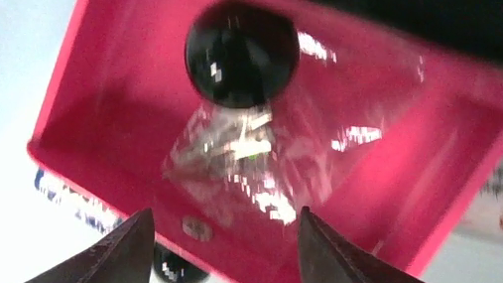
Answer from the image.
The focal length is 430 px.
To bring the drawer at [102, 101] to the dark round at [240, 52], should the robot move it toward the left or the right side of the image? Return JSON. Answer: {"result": "right"}
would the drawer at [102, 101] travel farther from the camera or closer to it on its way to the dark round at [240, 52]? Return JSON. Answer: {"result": "closer"}
